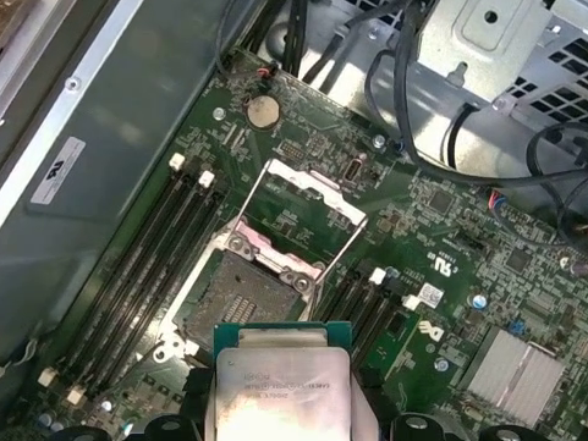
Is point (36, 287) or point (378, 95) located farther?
point (378, 95)

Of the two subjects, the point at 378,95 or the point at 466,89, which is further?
the point at 378,95

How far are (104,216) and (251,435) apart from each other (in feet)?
0.524

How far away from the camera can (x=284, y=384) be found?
0.514 feet

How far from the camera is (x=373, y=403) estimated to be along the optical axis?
13.2 centimetres

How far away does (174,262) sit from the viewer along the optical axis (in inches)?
11.46

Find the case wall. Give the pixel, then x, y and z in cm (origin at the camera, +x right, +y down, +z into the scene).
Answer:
[89,246], at (-11.6, 1.5, 26.9)

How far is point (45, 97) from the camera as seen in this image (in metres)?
0.148

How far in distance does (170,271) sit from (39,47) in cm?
18.1

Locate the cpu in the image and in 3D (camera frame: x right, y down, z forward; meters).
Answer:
(278, 408), at (-0.005, 0.060, 0.157)

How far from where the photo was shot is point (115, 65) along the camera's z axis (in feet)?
0.530

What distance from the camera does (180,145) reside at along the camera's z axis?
0.297 meters

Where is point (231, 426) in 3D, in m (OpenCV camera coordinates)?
(-0.020, 0.066, 0.156)

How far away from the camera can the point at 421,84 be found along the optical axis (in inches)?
12.63

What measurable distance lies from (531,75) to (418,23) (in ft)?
0.296

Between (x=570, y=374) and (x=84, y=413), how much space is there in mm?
294

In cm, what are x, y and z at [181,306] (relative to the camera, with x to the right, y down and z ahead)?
(-6.8, 5.2, 29.3)

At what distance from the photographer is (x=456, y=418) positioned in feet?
0.987
